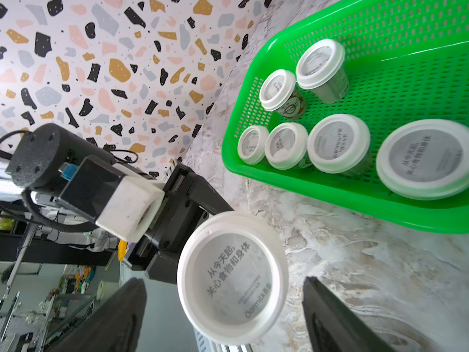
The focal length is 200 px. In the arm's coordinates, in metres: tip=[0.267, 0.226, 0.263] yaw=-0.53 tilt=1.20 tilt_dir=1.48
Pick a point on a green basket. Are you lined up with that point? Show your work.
Green basket: at (426, 52)
Going straight down, the gripper lands at: (270, 290)
Offset right in the picture ≈ 0.151 m
Offset up in the picture ≈ 0.266 m
Picture right, in the arm's axes = (cos(yaw), sin(yaw)) = (cos(-0.53), sin(-0.53)) = (0.863, -0.506)
Picture up, in the arm's axes = (-sin(yaw), cos(yaw)) = (0.506, 0.863)
Move = offset right * picture right + offset up * picture up = 0.151 * (0.863, -0.506) + 0.266 * (0.506, 0.863) = (0.265, 0.153) m
Goal = tip + move = (0.267, 0.226) + (0.265, 0.153) = (0.532, 0.379) m
Length of the move = sqrt(0.265^2 + 0.153^2) = 0.306 m
Lined up (within 0.02 m)? 0.306 >= 0.02, so no
